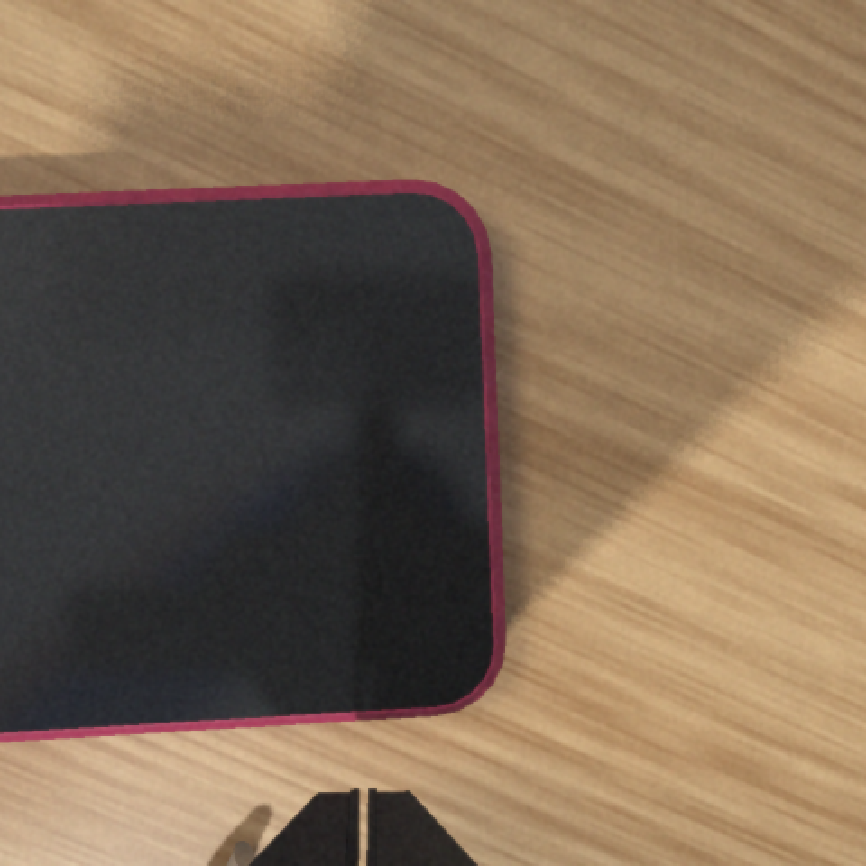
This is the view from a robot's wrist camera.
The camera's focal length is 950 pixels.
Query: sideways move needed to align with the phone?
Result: Left by 3.8 cm.
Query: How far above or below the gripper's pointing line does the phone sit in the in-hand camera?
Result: Up by 4.3 cm.
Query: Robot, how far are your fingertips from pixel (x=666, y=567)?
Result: 5.5 cm.
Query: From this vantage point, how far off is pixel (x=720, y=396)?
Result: 13.5 cm.
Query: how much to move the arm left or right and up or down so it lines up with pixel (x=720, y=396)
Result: Right by 5.1 cm / up by 5.2 cm.
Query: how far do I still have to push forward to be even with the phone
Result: 1.1 cm.
